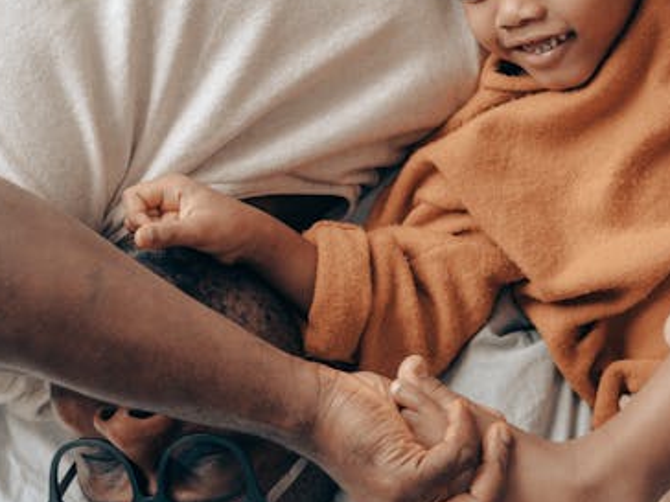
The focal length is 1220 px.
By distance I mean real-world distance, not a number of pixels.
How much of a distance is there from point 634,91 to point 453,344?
27cm

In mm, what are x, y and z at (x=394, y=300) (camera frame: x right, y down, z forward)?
(49, 40, 1002)

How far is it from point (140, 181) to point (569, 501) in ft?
1.37

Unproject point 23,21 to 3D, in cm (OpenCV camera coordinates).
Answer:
(-23, -17, 91)

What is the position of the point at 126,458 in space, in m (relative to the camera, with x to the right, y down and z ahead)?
(-0.15, 0.15, 0.90)

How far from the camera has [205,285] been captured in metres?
0.96

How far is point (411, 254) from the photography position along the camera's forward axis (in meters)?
1.03

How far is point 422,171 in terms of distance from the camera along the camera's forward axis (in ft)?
3.53

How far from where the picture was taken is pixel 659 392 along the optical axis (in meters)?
0.81

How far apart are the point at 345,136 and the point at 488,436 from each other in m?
0.30

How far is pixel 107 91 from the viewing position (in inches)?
37.2

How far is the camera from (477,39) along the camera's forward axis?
3.48 feet

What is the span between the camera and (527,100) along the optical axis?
3.39ft

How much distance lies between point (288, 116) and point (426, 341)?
0.72 feet

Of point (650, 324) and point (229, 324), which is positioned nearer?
point (229, 324)

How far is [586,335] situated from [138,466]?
0.38 m

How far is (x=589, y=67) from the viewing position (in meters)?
1.01

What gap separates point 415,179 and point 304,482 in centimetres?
28

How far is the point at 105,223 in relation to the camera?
99 cm

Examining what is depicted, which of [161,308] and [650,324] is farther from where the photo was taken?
[650,324]

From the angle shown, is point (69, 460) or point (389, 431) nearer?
point (389, 431)
